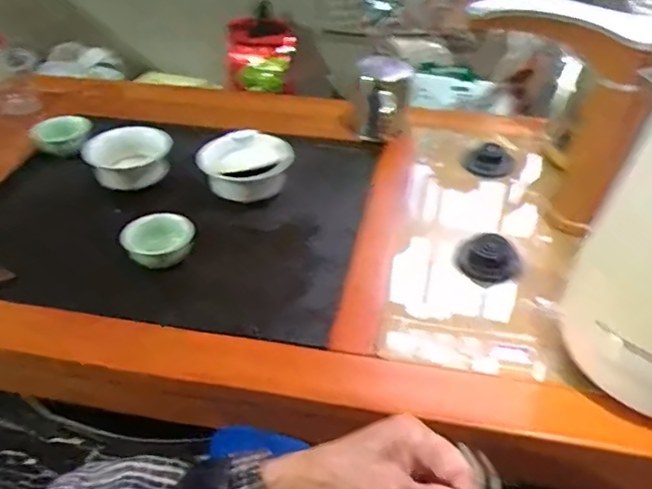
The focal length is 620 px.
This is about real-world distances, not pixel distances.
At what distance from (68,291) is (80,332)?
0.111 meters

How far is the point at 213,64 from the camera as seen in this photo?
1.258 m

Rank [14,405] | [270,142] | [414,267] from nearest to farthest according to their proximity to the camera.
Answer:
1. [14,405]
2. [270,142]
3. [414,267]

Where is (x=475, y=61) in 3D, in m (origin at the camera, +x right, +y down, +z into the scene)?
(0.190, -0.233, 0.795)

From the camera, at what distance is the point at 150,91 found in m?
0.877

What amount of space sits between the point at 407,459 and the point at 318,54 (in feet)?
2.371

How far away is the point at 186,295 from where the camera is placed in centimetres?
58.6

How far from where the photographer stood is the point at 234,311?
0.572 meters

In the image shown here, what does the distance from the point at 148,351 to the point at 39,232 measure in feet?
0.821

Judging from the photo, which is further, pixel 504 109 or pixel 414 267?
pixel 414 267

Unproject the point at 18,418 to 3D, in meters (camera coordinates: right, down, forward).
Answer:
(-0.259, 0.146, 0.526)

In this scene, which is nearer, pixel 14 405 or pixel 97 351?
pixel 97 351

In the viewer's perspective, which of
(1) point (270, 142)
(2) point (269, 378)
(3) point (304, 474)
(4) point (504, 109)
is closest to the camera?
(3) point (304, 474)

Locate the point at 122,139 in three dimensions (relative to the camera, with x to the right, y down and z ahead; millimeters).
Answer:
(-226, -116, 694)

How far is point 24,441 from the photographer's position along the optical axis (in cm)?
51.0

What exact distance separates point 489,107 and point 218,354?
54.1 centimetres

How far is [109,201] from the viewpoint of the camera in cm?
66.8

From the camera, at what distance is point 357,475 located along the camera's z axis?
34.3 cm

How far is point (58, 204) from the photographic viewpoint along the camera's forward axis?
2.203 feet

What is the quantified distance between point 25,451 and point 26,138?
38.4 cm

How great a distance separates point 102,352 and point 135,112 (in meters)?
0.495

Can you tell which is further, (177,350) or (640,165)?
(177,350)

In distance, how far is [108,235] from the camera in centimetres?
62.4
